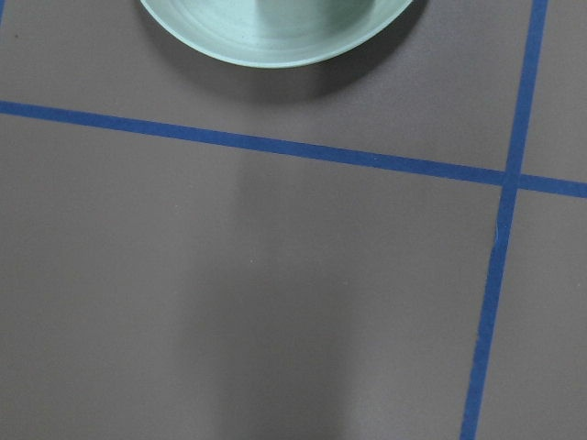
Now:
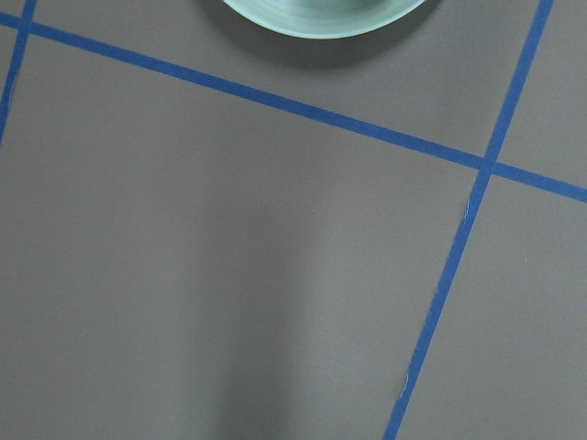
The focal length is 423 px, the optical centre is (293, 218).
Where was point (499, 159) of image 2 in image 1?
[523, 171]
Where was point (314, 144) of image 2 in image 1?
[306, 184]
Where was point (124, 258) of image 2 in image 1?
[105, 346]
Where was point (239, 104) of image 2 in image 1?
[217, 153]
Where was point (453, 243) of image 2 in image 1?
[488, 276]
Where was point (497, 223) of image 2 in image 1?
[536, 245]
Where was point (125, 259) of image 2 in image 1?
[106, 348]
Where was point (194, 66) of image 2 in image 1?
[162, 119]
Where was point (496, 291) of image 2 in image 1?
[552, 328]
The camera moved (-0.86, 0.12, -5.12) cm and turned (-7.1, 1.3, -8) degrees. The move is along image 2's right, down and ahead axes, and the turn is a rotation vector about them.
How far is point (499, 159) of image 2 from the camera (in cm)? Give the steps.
Match in image 1: (523, 171)
Lens distortion: small
Corrected for the turn = (523, 171) rotated by (7.1, -1.3, 8) degrees = (522, 150)
Shift in x = 522 − 499 = 23 px
Pixels from centre = 522 − 293 = 229 px
Depth = (focal length × move right − pixels from centre × move ahead) ÷ shift = (423 × (-0.86) − 229 × (-5.12)) ÷ 23 = (-363.78 − (-1172.48)) ÷ 23 = 808.7 ÷ 23 = 35.2 cm
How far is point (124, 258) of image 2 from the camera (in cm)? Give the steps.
Match in image 1: (105, 346)
Lens distortion: small
Corrected for the turn = (105, 346) rotated by (7.1, -1.3, 8) degrees = (86, 264)
Shift in x = 86 − 124 = -38 px
Pixels from centre = 86 − 293 = -207 px
Depth = (focal length × move right − pixels from centre × move ahead) ÷ shift = (423 × (-0.86) − (-207) × (-5.12)) ÷ (-38) = (-363.78 − 1059.84) ÷ (-38) = -1423.62 ÷ (-38) = 37.5 cm
